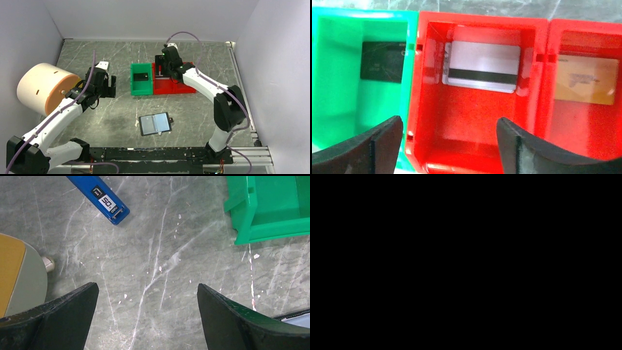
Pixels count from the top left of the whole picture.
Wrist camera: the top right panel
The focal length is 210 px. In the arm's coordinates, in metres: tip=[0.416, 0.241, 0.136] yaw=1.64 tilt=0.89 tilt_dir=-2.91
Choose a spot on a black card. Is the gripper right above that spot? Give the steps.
Black card: pixel (382, 61)
Spot straight below the gripper: (472, 107)
Offset right in the image ≈ -0.126 m
Offset up in the image ≈ 0.062 m
Image right, in the arm's axes = (cos(yaw), sin(yaw)) = (cos(1.64), sin(1.64)) = (-0.069, 0.998)
Image up, in the arm's axes = (-sin(yaw), cos(yaw)) = (-0.998, -0.069)
Move = offset right · image right + offset up · image up = -0.126 · (-0.069, 0.998) + 0.062 · (-0.998, -0.069) = (-0.053, -0.130) m
New position = tip + move = (0.416, 0.241) + (-0.053, -0.130) = (0.363, 0.111) m
Distance to move = √((-0.053)² + (-0.130)²) = 0.140 m
Lined up (within 0.02 m)? 0.140 ≥ 0.02, so no
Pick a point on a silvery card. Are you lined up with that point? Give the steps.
Silvery card: pixel (482, 65)
Spot straight below the gripper: (472, 107)
Offset right in the image ≈ 0.013 m
Offset up in the image ≈ 0.054 m
Image right, in the arm's axes = (cos(yaw), sin(yaw)) = (cos(1.64), sin(1.64)) = (-0.069, 0.998)
Image up, in the arm's axes = (-sin(yaw), cos(yaw)) = (-0.998, -0.069)
Move = offset right · image right + offset up · image up = 0.013 · (-0.069, 0.998) + 0.054 · (-0.998, -0.069) = (-0.055, 0.009) m
New position = tip + move = (0.416, 0.241) + (-0.055, 0.009) = (0.361, 0.250) m
Distance to move = √((-0.055)² + 0.009²) = 0.056 m
Lined up (within 0.02 m)? 0.056 ≥ 0.02, so no
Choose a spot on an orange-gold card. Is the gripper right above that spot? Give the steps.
Orange-gold card: pixel (586, 80)
Spot straight below the gripper: (472, 107)
Offset right in the image ≈ 0.137 m
Offset up in the image ≈ 0.036 m
Image right, in the arm's axes = (cos(yaw), sin(yaw)) = (cos(1.64), sin(1.64)) = (-0.069, 0.998)
Image up, in the arm's axes = (-sin(yaw), cos(yaw)) = (-0.998, -0.069)
Move = offset right · image right + offset up · image up = 0.137 · (-0.069, 0.998) + 0.036 · (-0.998, -0.069) = (-0.045, 0.134) m
New position = tip + move = (0.416, 0.241) + (-0.045, 0.134) = (0.371, 0.375) m
Distance to move = √((-0.045)² + 0.134²) = 0.141 m
Lined up (within 0.02 m)? 0.141 ≥ 0.02, so no
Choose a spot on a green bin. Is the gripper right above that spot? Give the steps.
Green bin: pixel (332, 108)
Spot straight below the gripper: (472, 107)
Offset right in the image ≈ -0.165 m
Offset up in the image ≈ -0.001 m
Image right, in the arm's axes = (cos(yaw), sin(yaw)) = (cos(1.64), sin(1.64)) = (-0.069, 0.998)
Image up, in the arm's axes = (-sin(yaw), cos(yaw)) = (-0.998, -0.069)
Move = offset right · image right + offset up · image up = -0.165 · (-0.069, 0.998) + (-0.001) · (-0.998, -0.069) = (0.012, -0.165) m
New position = tip + move = (0.416, 0.241) + (0.012, -0.165) = (0.428, 0.076) m
Distance to move = √(0.012² + (-0.165)²) = 0.165 m
Lined up (within 0.02 m)? 0.165 ≥ 0.02, so no
